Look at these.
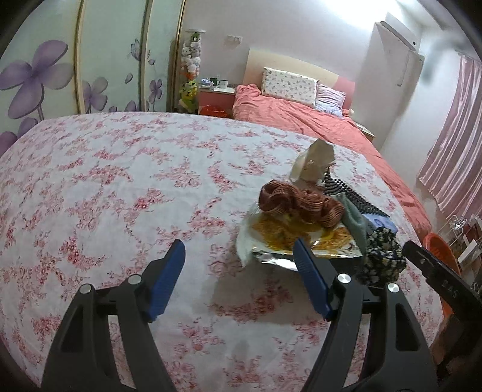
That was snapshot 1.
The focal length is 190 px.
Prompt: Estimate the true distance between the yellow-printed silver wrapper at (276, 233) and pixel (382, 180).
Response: about 0.394 meters

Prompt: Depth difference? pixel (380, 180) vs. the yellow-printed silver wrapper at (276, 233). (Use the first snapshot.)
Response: about 0.192 meters

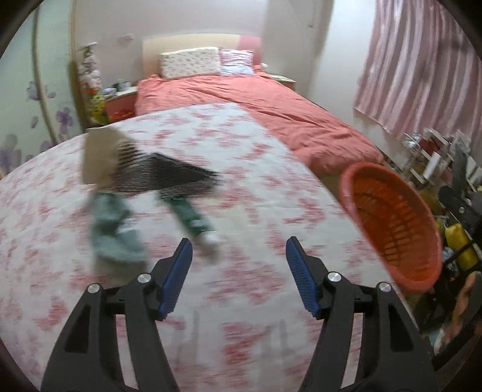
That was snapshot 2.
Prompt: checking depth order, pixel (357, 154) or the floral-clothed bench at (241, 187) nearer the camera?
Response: the floral-clothed bench at (241, 187)

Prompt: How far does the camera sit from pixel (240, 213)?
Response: about 0.194 meters

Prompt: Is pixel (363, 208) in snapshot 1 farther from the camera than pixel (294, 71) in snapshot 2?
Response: no

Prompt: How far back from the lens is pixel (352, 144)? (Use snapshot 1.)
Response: about 1.323 meters

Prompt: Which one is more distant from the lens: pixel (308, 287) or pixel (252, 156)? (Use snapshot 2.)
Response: pixel (252, 156)

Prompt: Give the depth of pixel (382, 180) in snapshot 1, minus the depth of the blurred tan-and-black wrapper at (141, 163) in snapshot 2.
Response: 0.153 meters

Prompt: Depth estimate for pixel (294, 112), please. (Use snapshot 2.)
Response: about 1.112 meters

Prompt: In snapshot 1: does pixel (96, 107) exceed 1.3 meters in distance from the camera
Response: no

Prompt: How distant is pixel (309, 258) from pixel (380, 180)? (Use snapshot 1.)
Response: about 0.433 meters

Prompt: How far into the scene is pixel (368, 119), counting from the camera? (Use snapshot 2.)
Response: about 1.897 meters

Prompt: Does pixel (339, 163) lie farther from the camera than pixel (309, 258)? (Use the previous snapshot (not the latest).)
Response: yes

